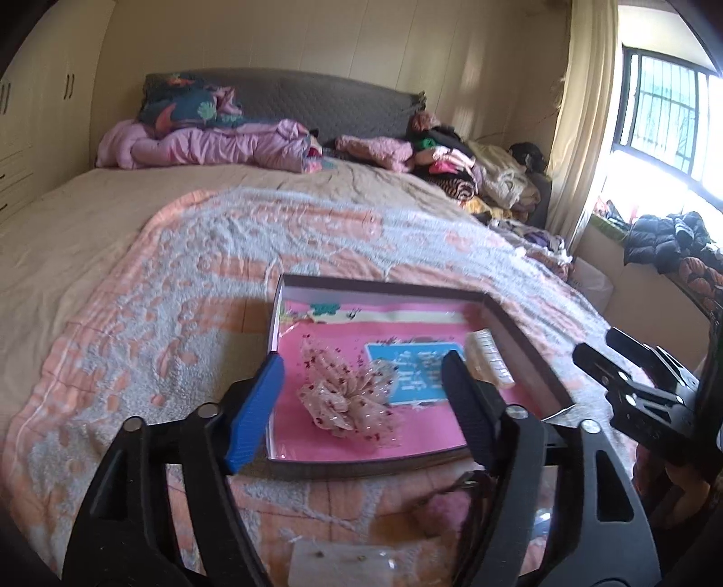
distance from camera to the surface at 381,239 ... 58 centimetres
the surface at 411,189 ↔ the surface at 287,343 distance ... 107 centimetres
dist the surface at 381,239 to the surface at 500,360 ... 38 centimetres
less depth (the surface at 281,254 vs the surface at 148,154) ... The surface at 281,254
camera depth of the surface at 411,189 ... 117 centimetres
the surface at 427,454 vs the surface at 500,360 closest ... The surface at 427,454
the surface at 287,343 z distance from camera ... 28 centimetres
